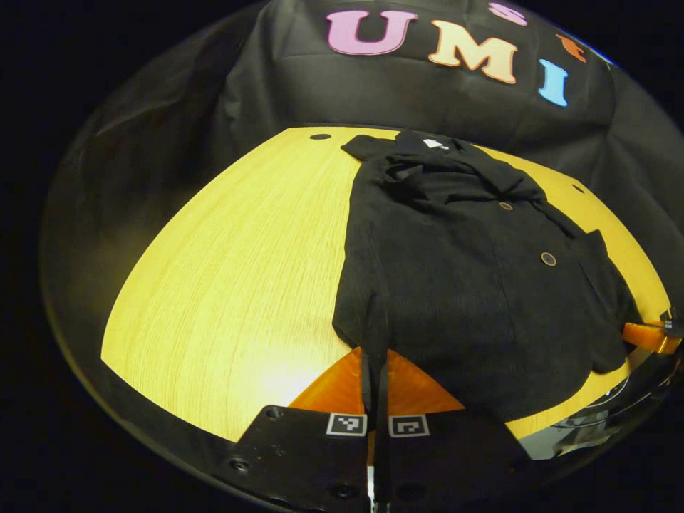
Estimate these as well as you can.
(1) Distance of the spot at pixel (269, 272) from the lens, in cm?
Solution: Approx. 18.1 cm.
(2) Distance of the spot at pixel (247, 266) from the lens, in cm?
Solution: Approx. 18.6 cm.
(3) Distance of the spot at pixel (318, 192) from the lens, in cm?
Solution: Approx. 27.5 cm.
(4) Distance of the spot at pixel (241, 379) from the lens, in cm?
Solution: Approx. 11.7 cm.
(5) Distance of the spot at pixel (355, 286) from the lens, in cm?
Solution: Approx. 16.1 cm.
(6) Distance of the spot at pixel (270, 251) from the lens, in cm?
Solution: Approx. 20.0 cm.
